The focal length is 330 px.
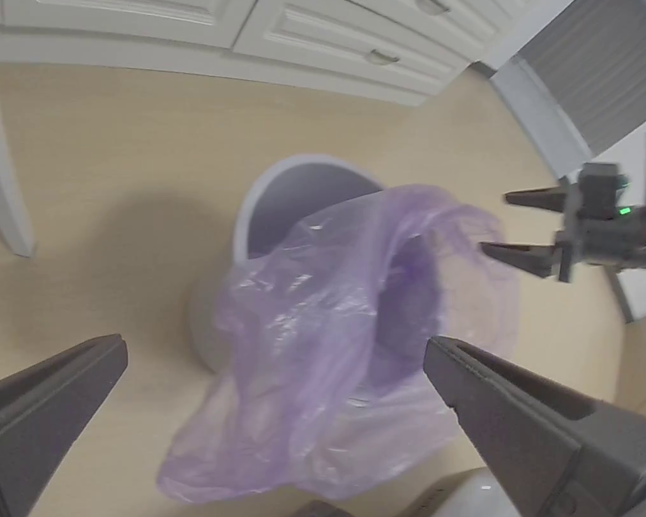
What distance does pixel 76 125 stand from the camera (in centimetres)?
38.9

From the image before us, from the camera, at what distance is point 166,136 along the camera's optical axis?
18.97 inches

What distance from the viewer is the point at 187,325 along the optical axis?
41.0 cm

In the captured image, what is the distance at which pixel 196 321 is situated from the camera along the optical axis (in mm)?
387

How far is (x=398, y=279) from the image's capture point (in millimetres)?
382

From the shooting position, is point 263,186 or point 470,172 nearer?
point 263,186

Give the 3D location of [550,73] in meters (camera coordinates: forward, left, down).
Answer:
(4.498, -4.002, -2.853)

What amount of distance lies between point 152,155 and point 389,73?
0.672 m

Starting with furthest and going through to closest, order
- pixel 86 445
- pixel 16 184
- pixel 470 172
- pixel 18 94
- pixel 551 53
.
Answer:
pixel 551 53, pixel 470 172, pixel 18 94, pixel 86 445, pixel 16 184

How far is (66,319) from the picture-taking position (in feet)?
1.046

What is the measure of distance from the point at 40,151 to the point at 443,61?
1021 mm

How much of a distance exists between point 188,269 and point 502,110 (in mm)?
2322

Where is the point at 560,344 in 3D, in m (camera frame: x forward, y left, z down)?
(1.078, -0.847, 0.341)

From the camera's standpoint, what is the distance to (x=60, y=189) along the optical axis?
13.91 inches

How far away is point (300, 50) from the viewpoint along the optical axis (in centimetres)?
60.3

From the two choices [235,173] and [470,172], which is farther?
[470,172]

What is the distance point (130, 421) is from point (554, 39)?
690.7cm

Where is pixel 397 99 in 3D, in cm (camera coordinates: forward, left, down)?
(98.8, -25.5, -50.2)

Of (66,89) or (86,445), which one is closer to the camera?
(86,445)

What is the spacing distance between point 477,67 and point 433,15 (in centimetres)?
185.5

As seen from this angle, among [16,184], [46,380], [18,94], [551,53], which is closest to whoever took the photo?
[46,380]

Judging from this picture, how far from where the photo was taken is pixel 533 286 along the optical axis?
1094mm

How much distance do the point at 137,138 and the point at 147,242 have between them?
0.180 metres
